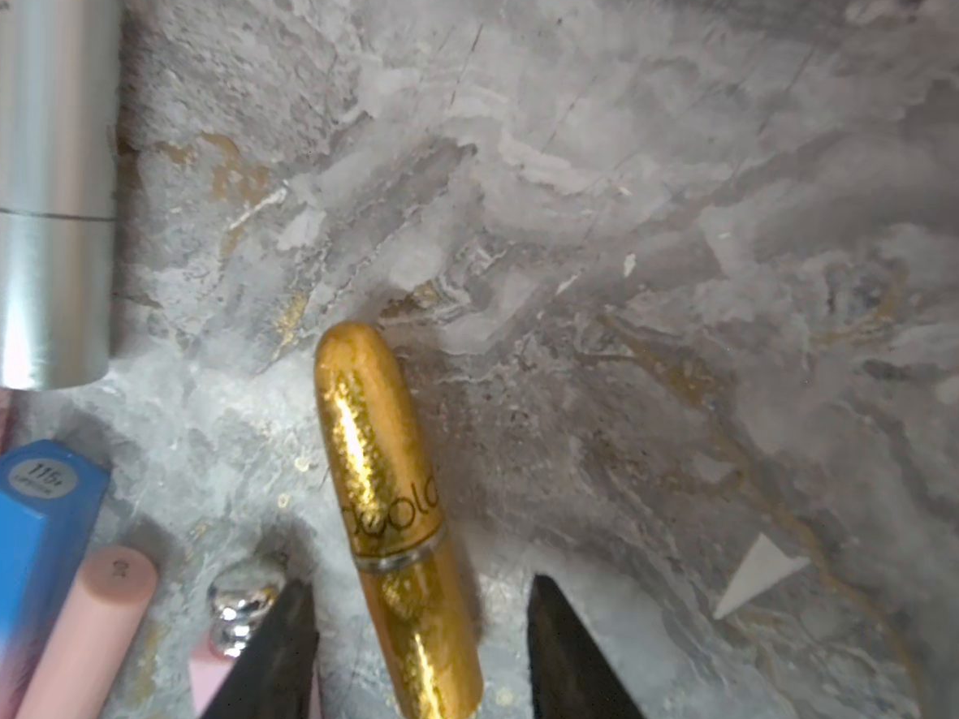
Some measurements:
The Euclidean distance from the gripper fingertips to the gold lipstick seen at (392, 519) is 0.016 m.
